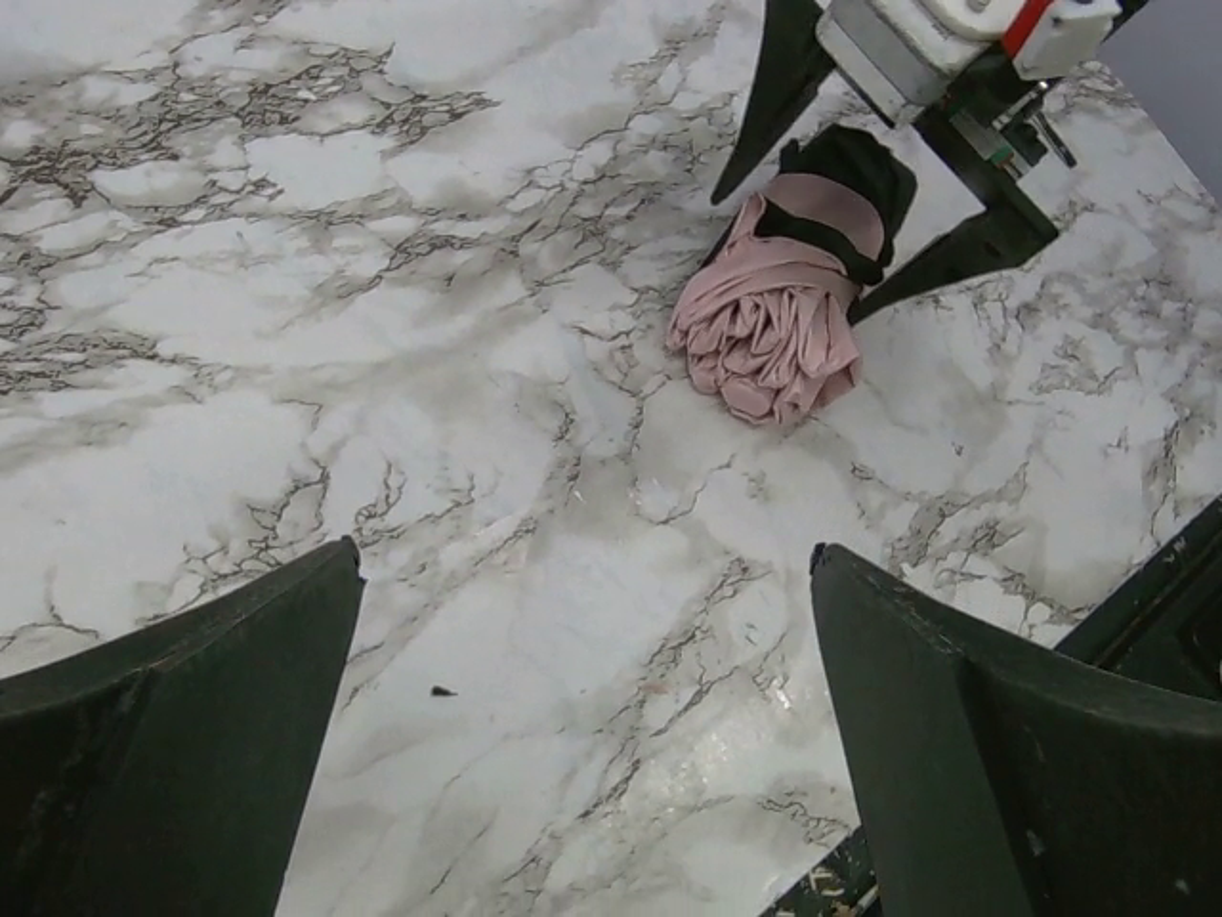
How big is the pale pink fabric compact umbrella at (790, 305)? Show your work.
Physical size ≈ 12.1 cm
Edges: (725, 399), (865, 199)
Apparent size = √((865 - 725)² + (399 - 199)²) = 244 px
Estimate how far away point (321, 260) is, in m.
0.314
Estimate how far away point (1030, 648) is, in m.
0.091
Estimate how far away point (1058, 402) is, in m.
0.441
